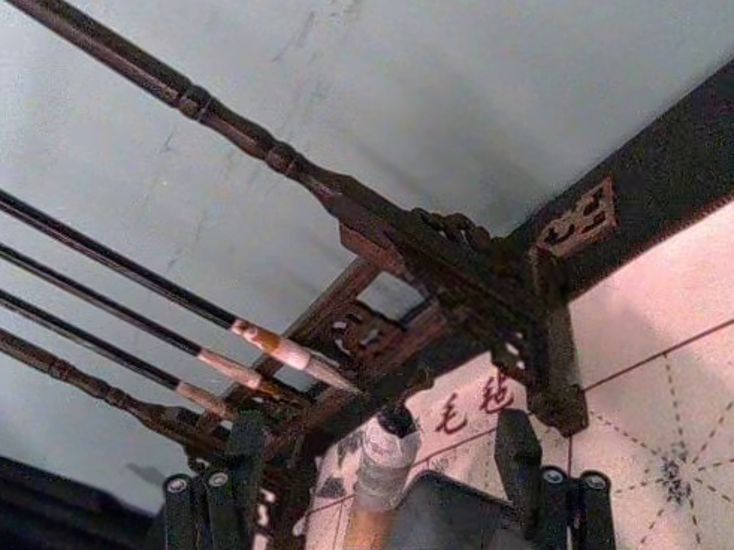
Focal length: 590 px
[request] Farther one, the surface at <664, 410> or the surface at <591, 250>?
[reply] The surface at <591, 250>
[request] What is the range offset of the surface at <296, 241> behind the surface at <473, 277> in millimeters?
[reply] 174 mm
[request] how about the surface at <631, 148>, is it farther than 770 mm from the camera
[reply] No
[request] the surface at <698, 543> further than 300 mm from cam
[reply] No
[request] Estimate how far the surface at <698, 543> lies from the surface at <591, 250> in the physical scene. Measure in millimeters.
[reply] 152 mm
[request] Give me the depth of the surface at <313, 145>. Measure in millimeters.
[reply] 372 mm
[request] Can you measure the surface at <296, 241> to the surface at <473, 277> in millimeters?
[reply] 203 mm
